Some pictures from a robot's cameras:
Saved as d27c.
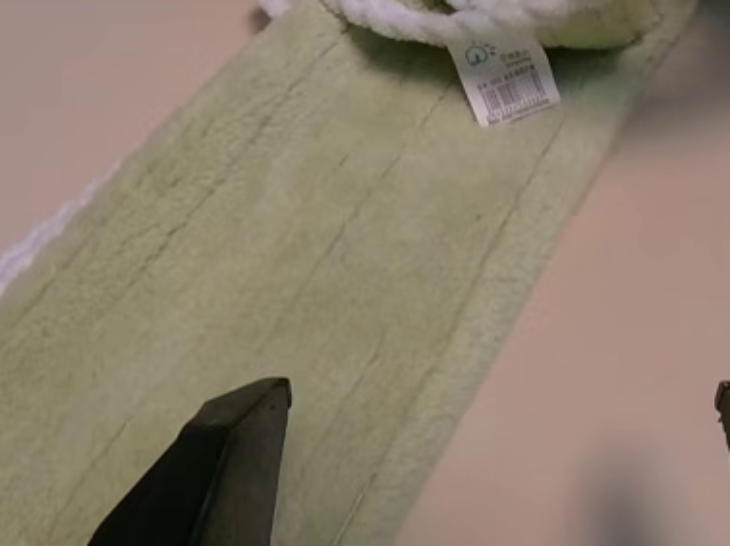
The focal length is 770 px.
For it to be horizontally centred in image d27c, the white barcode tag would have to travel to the left.
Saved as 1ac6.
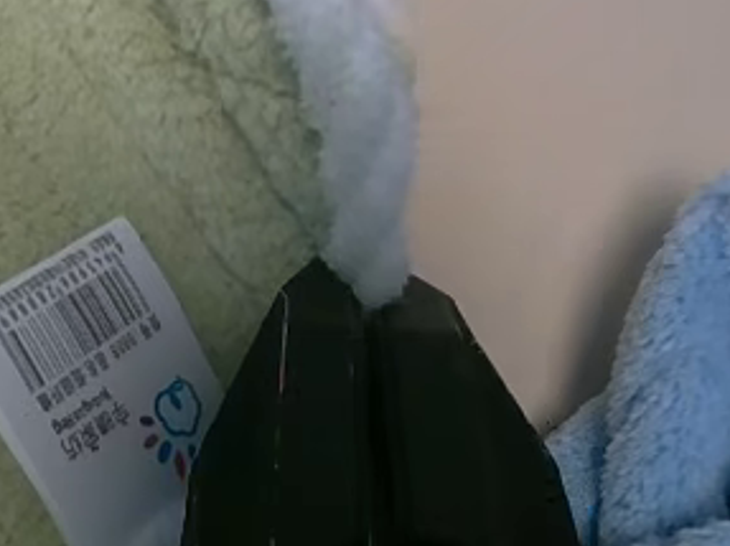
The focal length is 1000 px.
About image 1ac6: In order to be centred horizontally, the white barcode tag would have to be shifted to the right.
